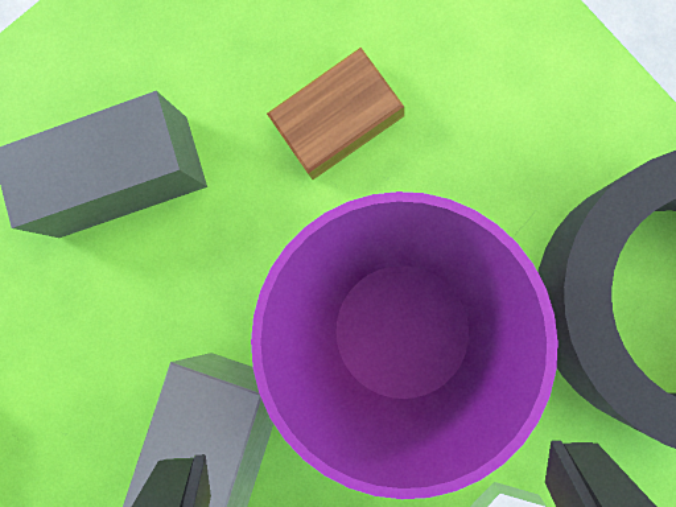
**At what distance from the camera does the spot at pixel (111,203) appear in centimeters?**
26.2 cm.

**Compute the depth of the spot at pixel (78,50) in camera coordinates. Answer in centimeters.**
29.5 cm.

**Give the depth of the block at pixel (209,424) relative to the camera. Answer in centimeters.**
22.2 cm.

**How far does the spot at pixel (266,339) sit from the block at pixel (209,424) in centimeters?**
5.5 cm.

